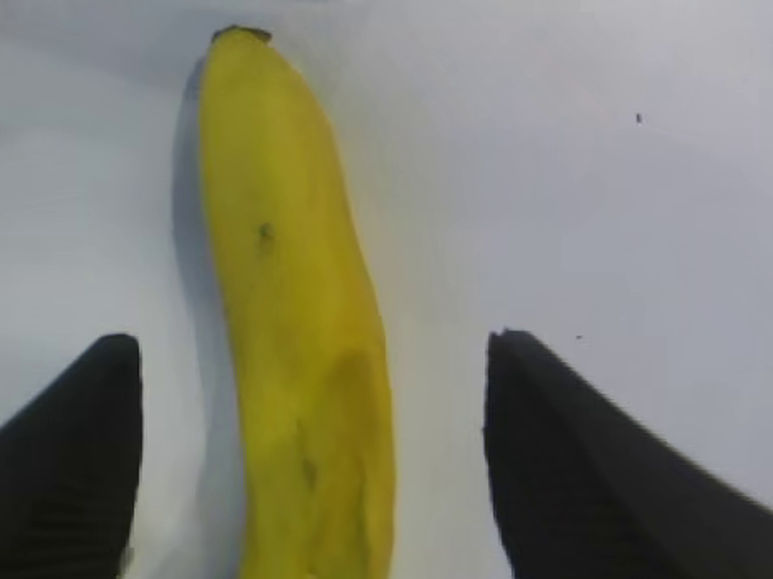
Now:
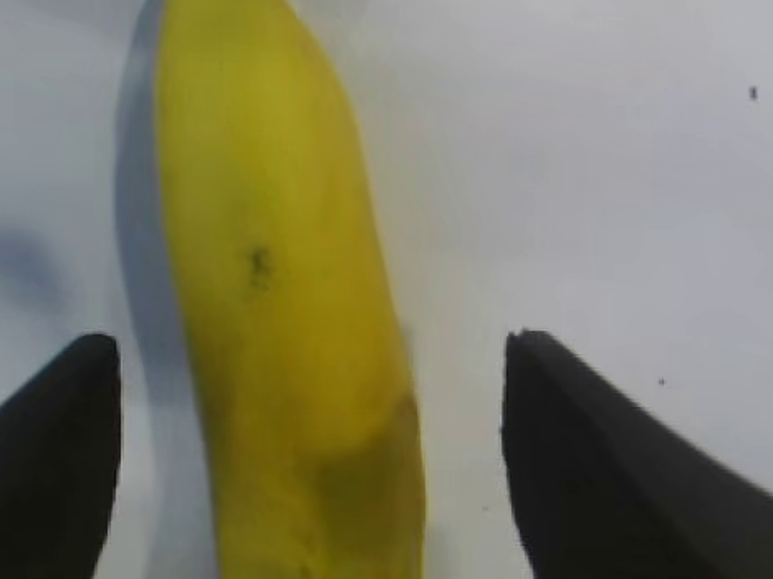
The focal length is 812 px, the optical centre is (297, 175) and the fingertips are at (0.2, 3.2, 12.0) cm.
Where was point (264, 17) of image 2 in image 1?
[268, 71]
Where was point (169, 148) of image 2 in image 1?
[207, 160]
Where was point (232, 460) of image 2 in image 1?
[250, 373]
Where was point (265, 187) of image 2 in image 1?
[269, 183]
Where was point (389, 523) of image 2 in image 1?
[361, 418]
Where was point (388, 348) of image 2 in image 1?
[359, 296]
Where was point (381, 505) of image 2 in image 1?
[355, 404]
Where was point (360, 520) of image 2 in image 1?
[339, 413]
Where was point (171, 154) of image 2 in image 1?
[208, 164]
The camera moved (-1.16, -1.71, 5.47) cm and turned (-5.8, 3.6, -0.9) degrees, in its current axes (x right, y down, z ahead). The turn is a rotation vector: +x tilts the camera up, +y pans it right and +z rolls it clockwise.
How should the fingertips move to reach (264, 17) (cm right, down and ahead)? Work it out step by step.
In image 1: (268, 71)
Lens distortion: small
Without the rotation = (268, 71) rotated by (5.8, -3.6, 0.9) degrees = (218, -15)
Disparity in x = 218 - 264 = -46 px
Pixels from centre = 218 - 297 = -79 px
Depth = (focal length × move right - pixels from centre × move ahead) / disparity = (812 × (-1.16) - (-79) × 5.47) / (-46) = (-941.92 - (-432.13)) / (-46) = -509.79 / (-46) = 11.1 cm
Right of the camera = (x - centre x) × depth / focal length = (264 - 297) × 11.1 / 812 = -0.5 cm
Down from the camera = (y - centre y) × depth / focal length = (17 - 175) × 11.1 / 812 = -2.2 cm
Offset = (right, down, depth) - fingertips = (-0.5, -2.2, 11.1) - (0.2, 3.2, 12.0) = (-0.7, -5.4, -0.9) cm
Between the fingers? no
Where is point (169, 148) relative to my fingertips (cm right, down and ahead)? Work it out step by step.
In image 1: (207, 160)
Lens distortion: small
Without the rotation = (207, 160) rotated by (5.8, -3.6, 0.9) degrees = (155, 75)
Disparity in y = 75 - 148 = -73 px
Pixels from centre = 75 - 175 = -100 px
Depth = (focal length × move down - pixels from centre × move ahead) / disparity = (812 × (-1.71) - (-100) × 5.47) / (-73) = (-1388.52 - (-547)) / (-73) = -841.52 / (-73) = 11.5 cm
Right of the camera = (x - centre x) × depth / focal length = (169 - 297) × 11.5 / 812 = -1.8 cm
Down from the camera = (y - centre y) × depth / focal length = (148 - 175) × 11.5 / 812 = -0.4 cm
Offset = (right, down, depth) - fingertips = (-1.8, -0.4, 11.5) - (0.2, 3.2, 12.0) = (-2.0, -3.6, -0.5) cm
Between the fingers? no
